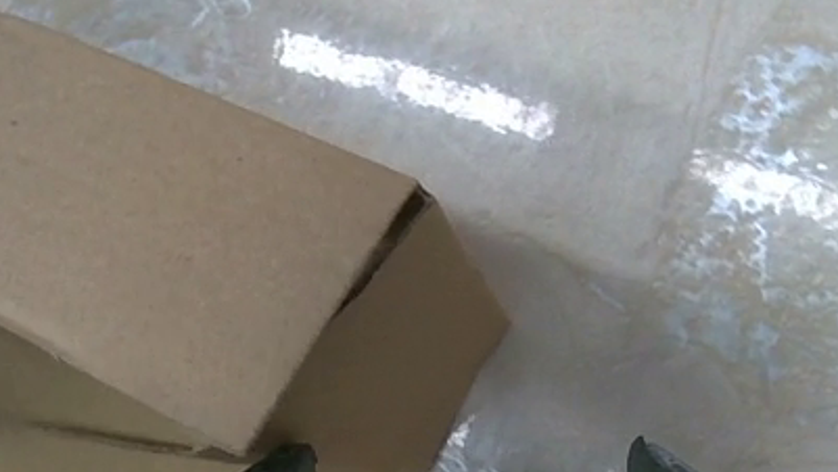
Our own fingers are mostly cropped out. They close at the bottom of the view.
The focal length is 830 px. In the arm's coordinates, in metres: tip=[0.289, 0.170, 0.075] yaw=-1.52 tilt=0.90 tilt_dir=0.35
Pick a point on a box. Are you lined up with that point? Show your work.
Box: pixel (90, 285)
Going straight down, the gripper lands at: (553, 423)
Gap right in the image ≈ -0.042 m
Gap up in the image ≈ 0.029 m
Image right, in the arm's axes = (cos(yaw), sin(yaw)) = (cos(-1.52), sin(-1.52)) = (0.051, -0.999)
Image up, in the arm's axes = (-sin(yaw), cos(yaw)) = (0.999, 0.051)
Move = gap right × image right + gap up × image up = -0.042 × (0.051, -0.999) + 0.029 × (0.999, 0.051) = (0.027, 0.043) m
New position = tip + move = (0.289, 0.170) + (0.027, 0.043) = (0.316, 0.213) m
Distance to move = √(0.027² + 0.043²) = 0.051 m
Lined up (within 0.02 m)? 0.051 ≥ 0.02, so no
